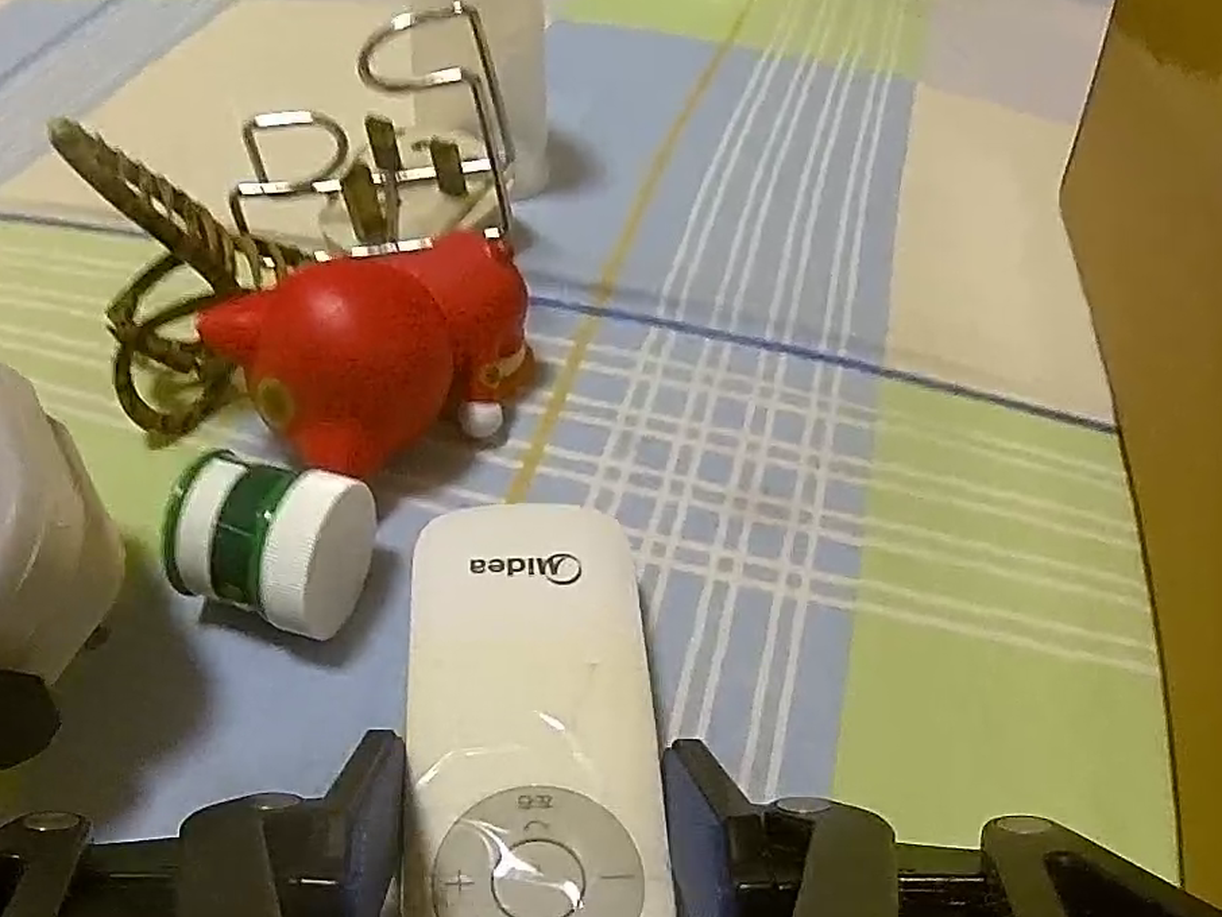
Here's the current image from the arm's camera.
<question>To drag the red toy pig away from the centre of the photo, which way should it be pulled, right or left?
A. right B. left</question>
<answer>B.</answer>
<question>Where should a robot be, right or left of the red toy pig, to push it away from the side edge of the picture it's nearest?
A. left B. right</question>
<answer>A.</answer>
